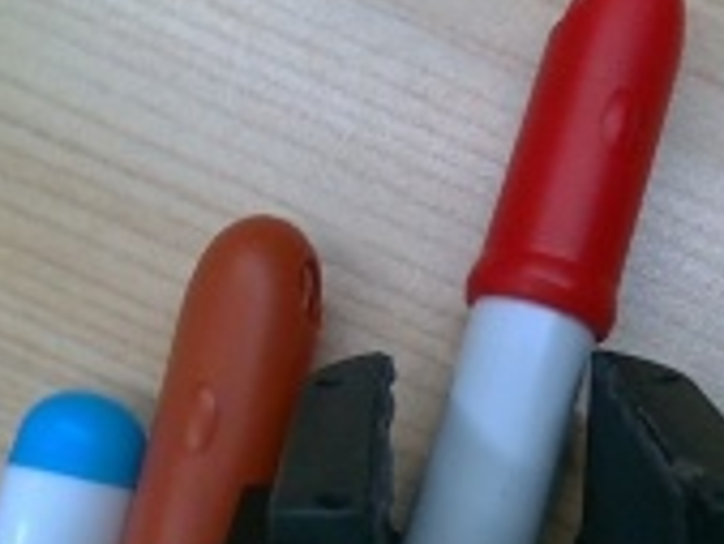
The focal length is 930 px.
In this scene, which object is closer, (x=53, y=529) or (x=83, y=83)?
(x=53, y=529)

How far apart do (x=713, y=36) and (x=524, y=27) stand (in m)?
0.025

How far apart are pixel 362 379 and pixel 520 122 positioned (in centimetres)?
4.9

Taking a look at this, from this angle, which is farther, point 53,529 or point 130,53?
point 130,53

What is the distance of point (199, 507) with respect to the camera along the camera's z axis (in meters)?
0.098

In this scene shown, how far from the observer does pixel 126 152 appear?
12.7 centimetres

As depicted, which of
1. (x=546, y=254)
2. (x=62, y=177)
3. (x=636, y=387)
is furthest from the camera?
(x=62, y=177)

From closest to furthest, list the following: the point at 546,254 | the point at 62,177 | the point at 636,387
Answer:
1. the point at 636,387
2. the point at 546,254
3. the point at 62,177

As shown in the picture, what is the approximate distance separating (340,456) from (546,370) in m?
0.027

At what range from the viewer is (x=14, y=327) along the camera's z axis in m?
0.121

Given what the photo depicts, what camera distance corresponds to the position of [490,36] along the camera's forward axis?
12.8 centimetres

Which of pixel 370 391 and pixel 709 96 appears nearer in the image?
pixel 370 391

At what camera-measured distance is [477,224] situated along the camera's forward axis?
120mm

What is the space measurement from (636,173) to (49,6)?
0.271ft

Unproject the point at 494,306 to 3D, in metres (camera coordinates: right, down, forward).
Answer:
(0.014, 0.004, 0.096)

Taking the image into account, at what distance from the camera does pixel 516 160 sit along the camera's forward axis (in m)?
0.112

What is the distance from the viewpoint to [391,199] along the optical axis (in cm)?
12.2

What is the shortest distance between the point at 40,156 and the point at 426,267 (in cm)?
5.3

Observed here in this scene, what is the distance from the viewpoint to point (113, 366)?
118 millimetres

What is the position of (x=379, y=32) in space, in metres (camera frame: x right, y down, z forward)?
(0.003, -0.032, 0.129)

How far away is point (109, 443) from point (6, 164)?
0.045 metres

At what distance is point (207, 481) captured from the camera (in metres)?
0.099

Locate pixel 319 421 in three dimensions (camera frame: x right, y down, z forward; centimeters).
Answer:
(-0.4, 1.3, 7.9)
